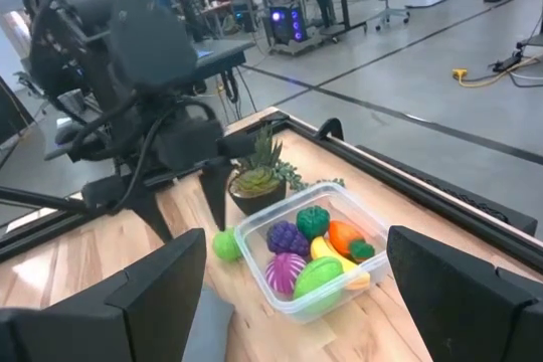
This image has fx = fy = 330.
(1) Which direction, right or left, do you sweep the light green fruit at [223, 242] to get it closer to the gripper, as the camera sees it?
Solution: right
(2) Once the picture is rotated 180 degrees, which would have the smaller top-origin y pixel value, the light green fruit at [223, 242] or the plant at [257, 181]?
Solution: the light green fruit
(3) In pixel coordinates where y counts downward from the top row, which of the light green fruit at [223, 242] or the plant has the smaller y value?
Solution: the plant
